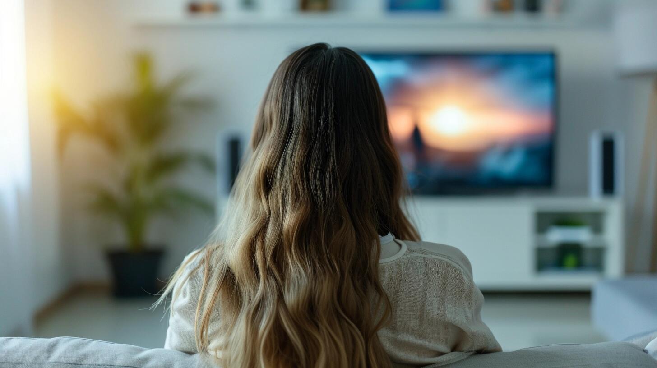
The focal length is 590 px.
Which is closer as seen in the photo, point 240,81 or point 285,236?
point 285,236

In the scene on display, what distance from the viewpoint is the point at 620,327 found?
2.06m

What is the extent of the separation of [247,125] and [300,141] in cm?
319

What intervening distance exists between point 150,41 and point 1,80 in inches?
50.7

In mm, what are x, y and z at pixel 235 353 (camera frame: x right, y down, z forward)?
(-130, 238, 825)

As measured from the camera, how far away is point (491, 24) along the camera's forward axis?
3.90 metres

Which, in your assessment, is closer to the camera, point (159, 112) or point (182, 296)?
point (182, 296)

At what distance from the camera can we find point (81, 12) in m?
3.89

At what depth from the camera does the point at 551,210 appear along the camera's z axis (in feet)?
12.6

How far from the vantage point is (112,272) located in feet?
12.1

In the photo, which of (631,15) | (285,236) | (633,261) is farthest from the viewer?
(633,261)

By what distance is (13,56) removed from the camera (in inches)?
116

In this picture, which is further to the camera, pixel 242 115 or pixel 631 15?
pixel 242 115

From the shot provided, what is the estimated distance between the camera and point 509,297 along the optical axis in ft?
12.2

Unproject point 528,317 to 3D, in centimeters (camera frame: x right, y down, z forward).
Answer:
(111, 74, 326)

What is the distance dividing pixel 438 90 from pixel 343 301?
3144 millimetres

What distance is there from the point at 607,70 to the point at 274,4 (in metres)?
2.28

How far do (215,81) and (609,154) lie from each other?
255cm

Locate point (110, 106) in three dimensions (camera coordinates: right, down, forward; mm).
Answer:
(-1369, -486, 3703)

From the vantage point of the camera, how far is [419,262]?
84 cm

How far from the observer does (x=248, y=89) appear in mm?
3994

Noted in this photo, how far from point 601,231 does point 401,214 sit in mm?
3317

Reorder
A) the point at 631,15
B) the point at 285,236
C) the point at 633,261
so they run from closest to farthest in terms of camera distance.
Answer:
1. the point at 285,236
2. the point at 631,15
3. the point at 633,261
